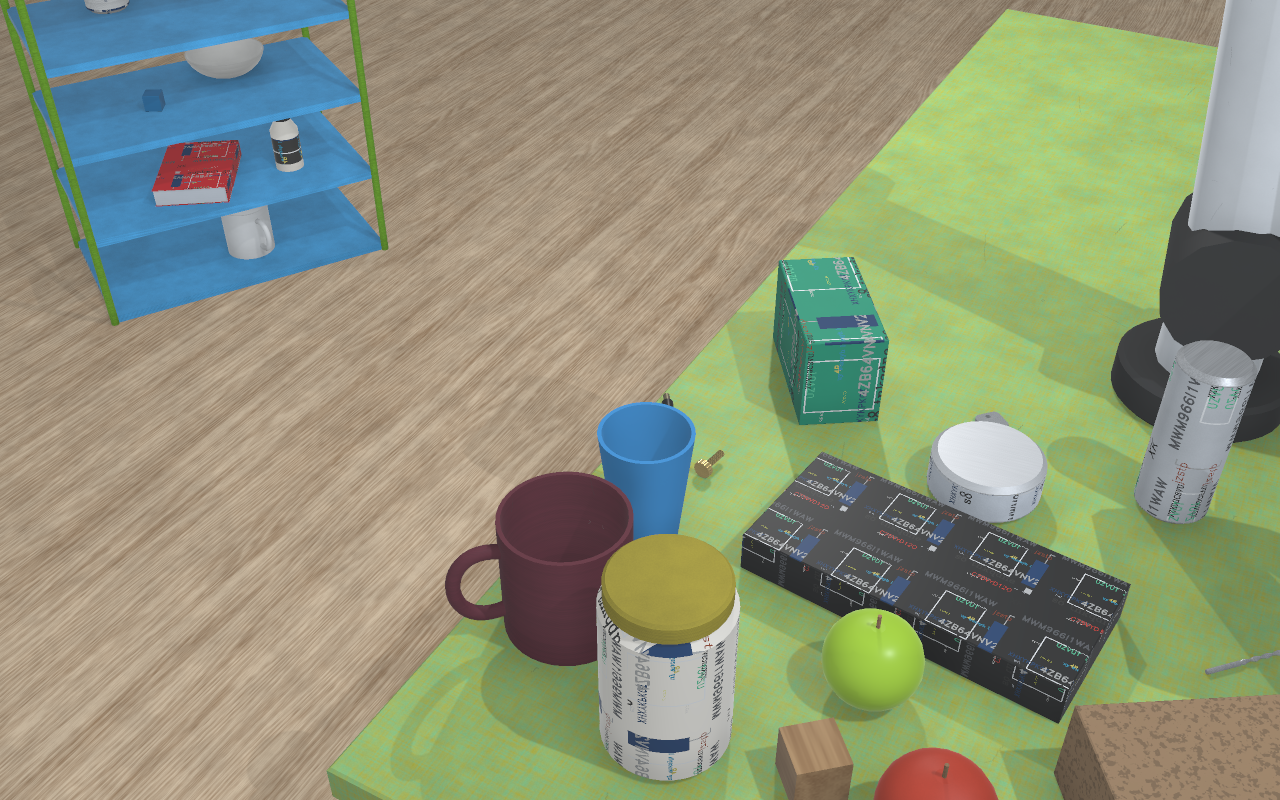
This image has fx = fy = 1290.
- viewer distance to the box at 829,341: 99.8 centimeters.
- est. distance the box at 829,341 to the can at 1194,430: 26.8 centimeters.
- the jar at 667,655–pixel 1241,746 distance: 32.4 centimeters.
- the cup at 648,479 z-depth: 87.7 centimeters.
- measured depth of the jar at 667,655: 70.1 centimeters.
- shallower of pixel 699,172 and the can at 1194,430: The can at 1194,430.
- nearer the camera, pixel 1127,277 or pixel 1048,742: Pixel 1048,742.
